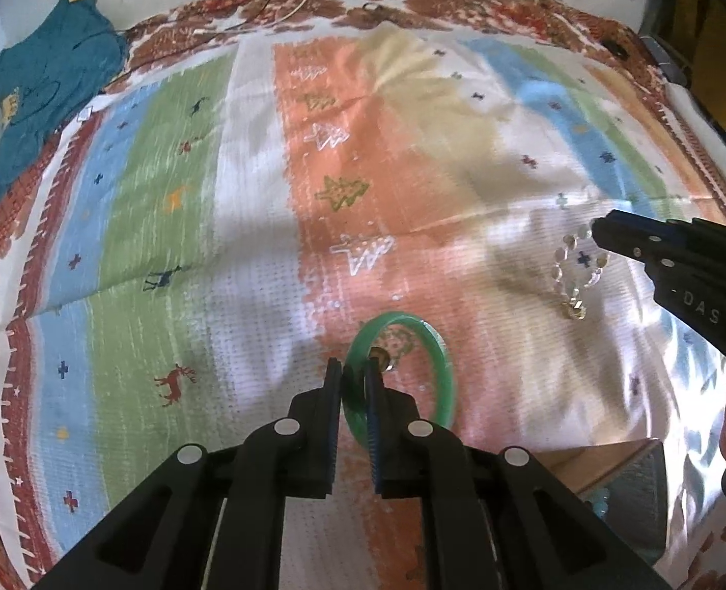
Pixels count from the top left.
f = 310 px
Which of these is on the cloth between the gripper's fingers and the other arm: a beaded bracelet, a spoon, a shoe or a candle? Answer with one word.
Bracelet
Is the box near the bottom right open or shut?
The box is open.
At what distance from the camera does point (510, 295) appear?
0.21 m
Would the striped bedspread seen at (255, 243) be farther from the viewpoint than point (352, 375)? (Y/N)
Y
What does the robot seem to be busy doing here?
Handling a green bangle
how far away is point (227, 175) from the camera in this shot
0.24 m
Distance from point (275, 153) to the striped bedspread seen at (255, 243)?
0.10 m
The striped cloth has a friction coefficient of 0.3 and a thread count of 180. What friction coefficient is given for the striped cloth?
0.3
